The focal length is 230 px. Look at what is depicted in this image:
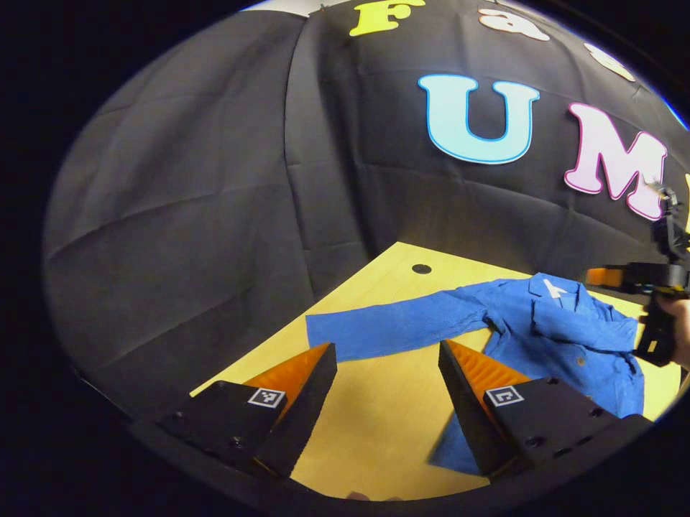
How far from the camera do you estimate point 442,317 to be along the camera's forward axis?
1.398 ft

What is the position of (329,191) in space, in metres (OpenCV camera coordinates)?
(-0.059, -0.263, 0.767)

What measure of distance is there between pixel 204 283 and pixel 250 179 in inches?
14.77

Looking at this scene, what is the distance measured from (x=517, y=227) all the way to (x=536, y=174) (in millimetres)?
181

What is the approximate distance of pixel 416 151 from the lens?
0.57m

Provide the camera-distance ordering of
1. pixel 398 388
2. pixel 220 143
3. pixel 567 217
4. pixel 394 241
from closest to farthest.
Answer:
pixel 398 388, pixel 567 217, pixel 220 143, pixel 394 241

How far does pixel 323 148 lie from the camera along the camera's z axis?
696 millimetres

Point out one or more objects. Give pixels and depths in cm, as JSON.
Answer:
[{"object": "booth wall", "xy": [212, 187], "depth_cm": 55.5}, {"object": "bench", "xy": [371, 408], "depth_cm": 26.6}]

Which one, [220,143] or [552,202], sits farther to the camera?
[220,143]

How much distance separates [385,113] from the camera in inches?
21.97

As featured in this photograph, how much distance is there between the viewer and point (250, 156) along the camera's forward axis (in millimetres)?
598

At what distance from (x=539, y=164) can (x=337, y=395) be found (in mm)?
721

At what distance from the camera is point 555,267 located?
0.46 m

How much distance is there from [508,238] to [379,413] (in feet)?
1.93

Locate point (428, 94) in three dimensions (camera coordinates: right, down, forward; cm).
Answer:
(20.3, -52.8, 45.4)

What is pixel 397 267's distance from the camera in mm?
613

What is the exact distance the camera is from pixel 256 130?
0.57m

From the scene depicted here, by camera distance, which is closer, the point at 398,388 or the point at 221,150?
the point at 398,388
